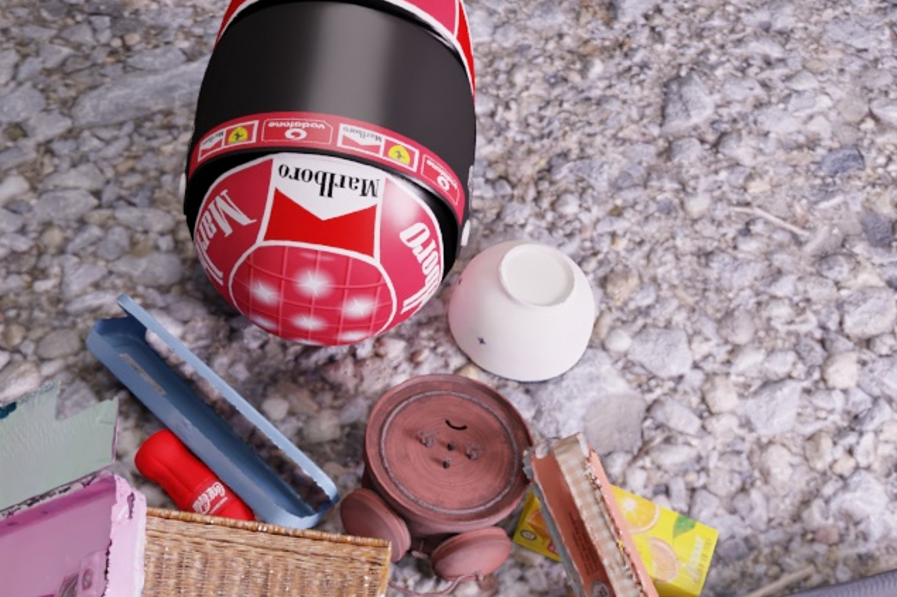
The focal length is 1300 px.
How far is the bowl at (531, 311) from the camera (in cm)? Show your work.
Opposite edges: (447, 311), (597, 311)
Physical size ≈ 11.5 cm
Size in pixels = 597 − 447 = 150 px
Depth = focal length × physical size / size in pixels = 1300 × 11.5 / 150 = 99.7 cm
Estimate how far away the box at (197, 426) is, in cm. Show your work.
Opposite edges: (102, 320), (319, 521)
Physical size ≈ 20.4 cm
Size in pixels = √((319 − 102)² + (521 − 320)²) = 296 px
Depth = focal length × physical size / size in pixels = 1300 × 20.4 / 296 = 89.6 cm
